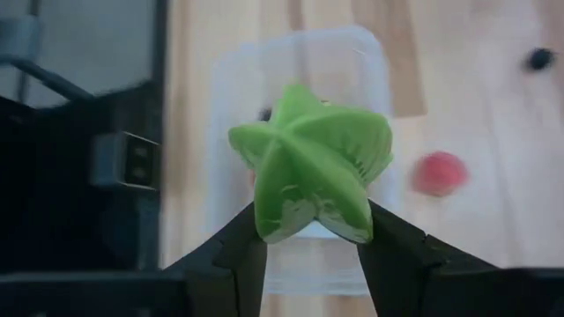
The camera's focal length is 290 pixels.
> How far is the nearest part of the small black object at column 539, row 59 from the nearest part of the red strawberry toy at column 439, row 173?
9 centimetres
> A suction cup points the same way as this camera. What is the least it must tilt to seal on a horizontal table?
18 deg
